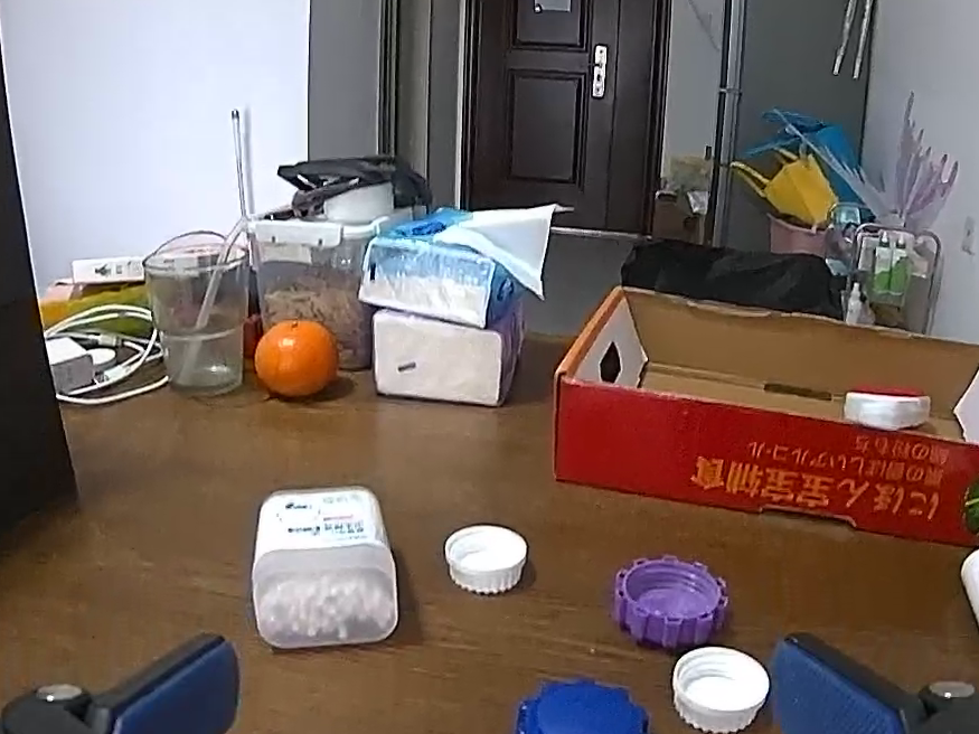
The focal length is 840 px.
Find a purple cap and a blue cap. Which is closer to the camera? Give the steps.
Purple cap: pixel (669, 601), depth ≈ 39.4 cm
Blue cap: pixel (582, 733), depth ≈ 30.8 cm
Comparison: 30.8 < 39.4
Answer: blue cap
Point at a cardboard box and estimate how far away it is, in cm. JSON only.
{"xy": [769, 374], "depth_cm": 68.3}
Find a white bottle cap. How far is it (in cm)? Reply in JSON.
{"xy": [483, 556], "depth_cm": 42.7}
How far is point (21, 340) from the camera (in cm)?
43.9
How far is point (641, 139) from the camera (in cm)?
462.1
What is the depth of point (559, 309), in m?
3.483
